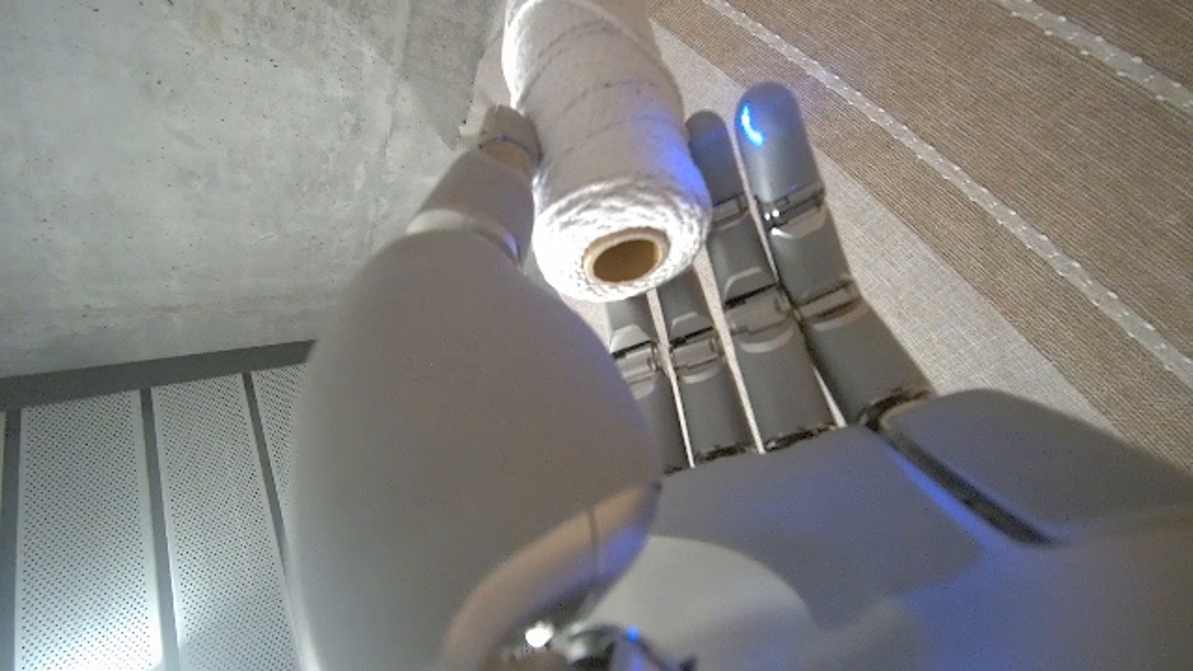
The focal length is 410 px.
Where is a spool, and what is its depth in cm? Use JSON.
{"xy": [606, 157], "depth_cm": 10.3}
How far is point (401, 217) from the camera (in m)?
1.096
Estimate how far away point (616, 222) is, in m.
0.107
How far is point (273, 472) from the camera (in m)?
0.984
